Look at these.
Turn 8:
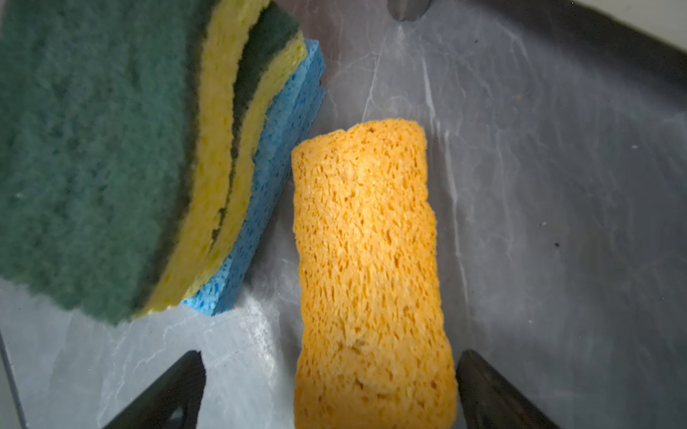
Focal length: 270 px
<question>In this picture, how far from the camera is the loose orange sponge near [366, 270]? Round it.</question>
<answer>Close to 4 in.</answer>
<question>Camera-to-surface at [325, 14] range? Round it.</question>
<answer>Estimated at 6 in.</answer>
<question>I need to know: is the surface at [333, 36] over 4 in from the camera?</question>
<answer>Yes</answer>
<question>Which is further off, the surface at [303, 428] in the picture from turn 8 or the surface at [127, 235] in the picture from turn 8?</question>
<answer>The surface at [303, 428] in the picture from turn 8 sits farther back.</answer>
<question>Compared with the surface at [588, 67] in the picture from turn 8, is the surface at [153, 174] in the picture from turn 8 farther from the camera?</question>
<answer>No</answer>
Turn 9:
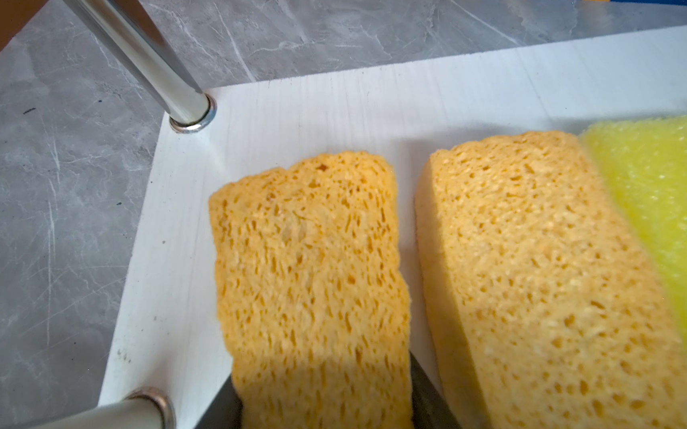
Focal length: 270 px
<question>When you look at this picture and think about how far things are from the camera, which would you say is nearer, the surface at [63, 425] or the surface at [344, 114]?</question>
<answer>The surface at [63, 425], it seems.</answer>
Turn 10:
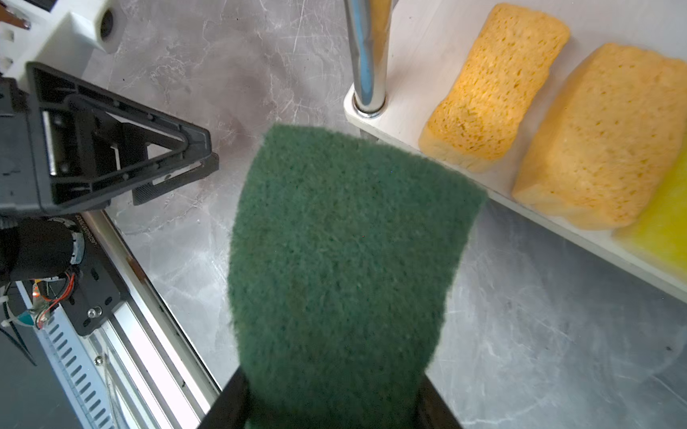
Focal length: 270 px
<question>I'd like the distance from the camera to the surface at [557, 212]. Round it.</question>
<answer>The surface at [557, 212] sits about 8 in away.</answer>
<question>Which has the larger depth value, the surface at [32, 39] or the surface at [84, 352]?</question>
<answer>The more distant is the surface at [84, 352].</answer>
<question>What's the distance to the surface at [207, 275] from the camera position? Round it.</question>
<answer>Maybe 12 in.</answer>
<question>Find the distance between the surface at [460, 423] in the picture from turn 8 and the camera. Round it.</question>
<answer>Its depth is about 5 in.</answer>
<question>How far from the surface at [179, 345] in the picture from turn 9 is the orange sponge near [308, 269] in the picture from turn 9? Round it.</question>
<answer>approx 4 in</answer>
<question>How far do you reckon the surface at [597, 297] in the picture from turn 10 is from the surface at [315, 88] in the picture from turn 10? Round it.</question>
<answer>Approximately 13 in.</answer>
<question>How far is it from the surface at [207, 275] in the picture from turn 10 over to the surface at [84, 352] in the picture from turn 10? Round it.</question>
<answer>Just about 7 in.</answer>
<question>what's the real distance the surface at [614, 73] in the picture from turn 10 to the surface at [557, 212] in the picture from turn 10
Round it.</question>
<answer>Just about 4 in.</answer>
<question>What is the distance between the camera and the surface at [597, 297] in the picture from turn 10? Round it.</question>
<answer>Somewhere near 10 in.</answer>
